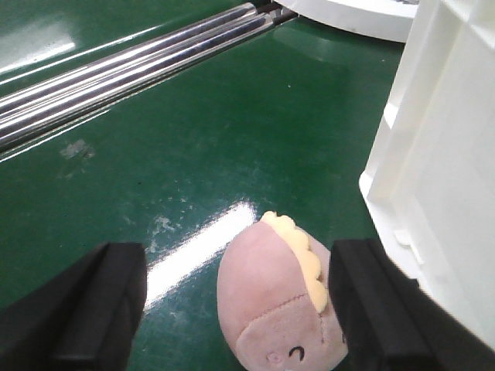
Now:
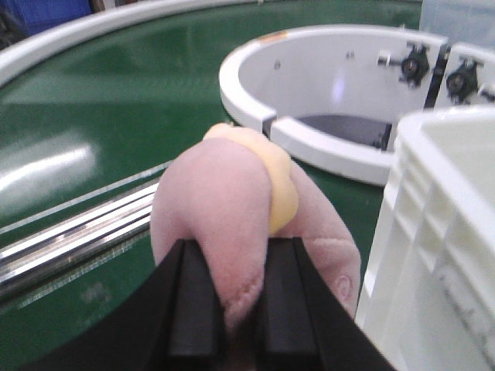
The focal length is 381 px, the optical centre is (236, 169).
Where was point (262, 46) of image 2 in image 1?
out of view
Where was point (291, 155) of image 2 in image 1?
[298, 14]
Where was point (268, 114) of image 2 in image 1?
out of view
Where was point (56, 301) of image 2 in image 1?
[34, 157]
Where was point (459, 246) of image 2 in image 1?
out of view
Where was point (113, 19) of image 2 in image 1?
out of view
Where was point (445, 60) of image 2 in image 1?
out of view
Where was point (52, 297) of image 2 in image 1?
[30, 153]
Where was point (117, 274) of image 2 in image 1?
[101, 132]
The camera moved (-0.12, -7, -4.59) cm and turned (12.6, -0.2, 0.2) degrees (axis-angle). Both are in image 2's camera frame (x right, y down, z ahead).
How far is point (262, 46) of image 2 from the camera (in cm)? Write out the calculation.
Match in image 1: out of view, so can't triangulate
Depth by eye ≈ 91.5 cm
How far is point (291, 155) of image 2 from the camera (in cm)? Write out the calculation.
Match in image 1: (298, 14)
Lens distortion: small
Without the rotation = (298, 14) rotated by (-12.6, 0.2, -0.2) degrees = (295, 105)
Shift in y = 105 - 155 = -50 px
Pixels from centre = 105 - 169 = -64 px
Depth = (focal length · move down - pixels from centre · move ahead) / shift = (381 · (-7) - (-64) · (-4.59)) / (-50) = (-2667 - 293.76) / (-50) = -2960.76 / (-50) = 59.2 cm
